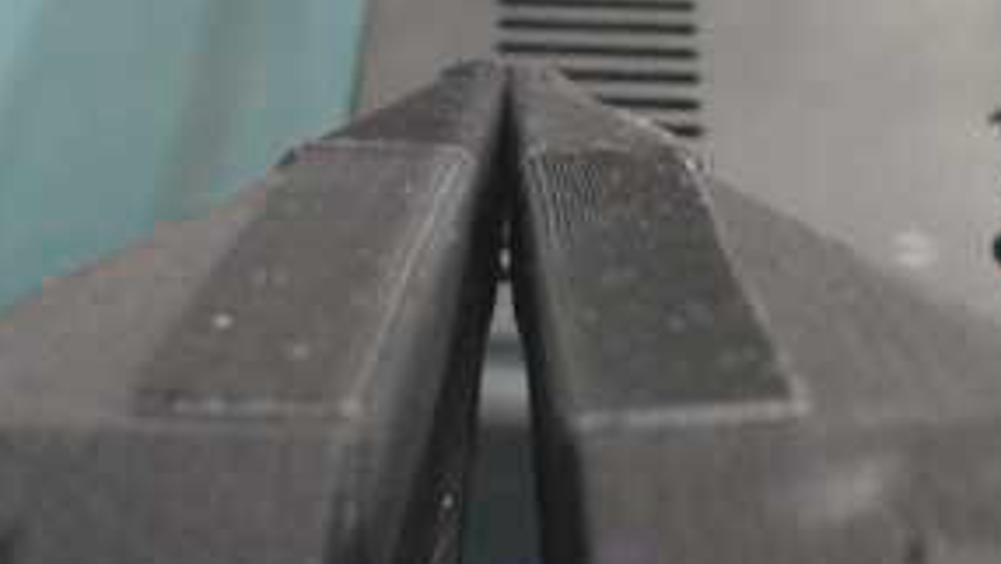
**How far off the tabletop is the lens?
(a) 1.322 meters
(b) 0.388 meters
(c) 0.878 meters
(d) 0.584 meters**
b

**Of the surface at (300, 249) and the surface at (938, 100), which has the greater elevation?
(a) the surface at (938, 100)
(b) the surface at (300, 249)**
b

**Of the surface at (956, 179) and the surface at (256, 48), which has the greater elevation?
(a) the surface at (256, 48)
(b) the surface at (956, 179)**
b

